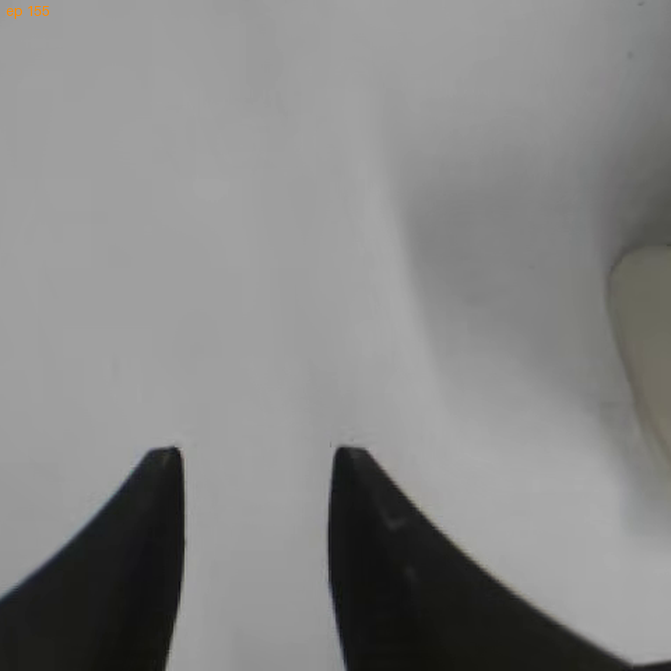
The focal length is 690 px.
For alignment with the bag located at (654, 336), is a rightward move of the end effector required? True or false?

true

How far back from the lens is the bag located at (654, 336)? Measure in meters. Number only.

0.34

